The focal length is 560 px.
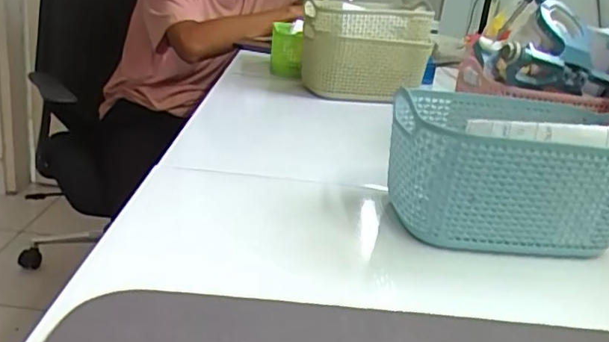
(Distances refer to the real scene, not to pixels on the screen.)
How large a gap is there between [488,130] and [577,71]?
0.666 ft

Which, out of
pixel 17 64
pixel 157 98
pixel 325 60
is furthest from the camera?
pixel 17 64

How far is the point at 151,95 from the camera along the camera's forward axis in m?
1.340

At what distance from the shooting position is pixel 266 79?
2.625ft

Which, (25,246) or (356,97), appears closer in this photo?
(356,97)

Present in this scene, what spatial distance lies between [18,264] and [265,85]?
47.42 inches

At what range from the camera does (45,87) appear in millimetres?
1290

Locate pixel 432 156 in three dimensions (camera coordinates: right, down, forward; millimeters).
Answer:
(76, -9, 333)

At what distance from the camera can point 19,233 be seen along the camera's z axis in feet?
5.665

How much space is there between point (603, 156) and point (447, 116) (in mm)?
115

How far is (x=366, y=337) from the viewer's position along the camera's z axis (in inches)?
10.55

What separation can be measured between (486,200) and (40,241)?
159.6cm

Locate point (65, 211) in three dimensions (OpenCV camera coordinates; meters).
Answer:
(-0.715, 0.122, 1.684)

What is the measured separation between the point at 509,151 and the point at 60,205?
162.1 centimetres

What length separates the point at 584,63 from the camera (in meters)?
0.472

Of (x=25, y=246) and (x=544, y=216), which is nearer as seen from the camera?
(x=544, y=216)

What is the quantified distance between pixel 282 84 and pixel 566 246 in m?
0.507

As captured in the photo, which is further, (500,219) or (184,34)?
(184,34)

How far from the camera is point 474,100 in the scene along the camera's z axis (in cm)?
41.5

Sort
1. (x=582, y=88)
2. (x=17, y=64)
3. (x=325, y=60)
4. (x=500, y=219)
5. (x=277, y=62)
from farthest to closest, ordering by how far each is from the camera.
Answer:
(x=17, y=64) > (x=277, y=62) > (x=325, y=60) > (x=582, y=88) > (x=500, y=219)

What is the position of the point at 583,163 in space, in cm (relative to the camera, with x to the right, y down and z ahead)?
(16.5, -0.4, 32.8)

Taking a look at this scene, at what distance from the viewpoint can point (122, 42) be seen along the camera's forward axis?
60.42 inches

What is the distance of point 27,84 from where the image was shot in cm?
206.3
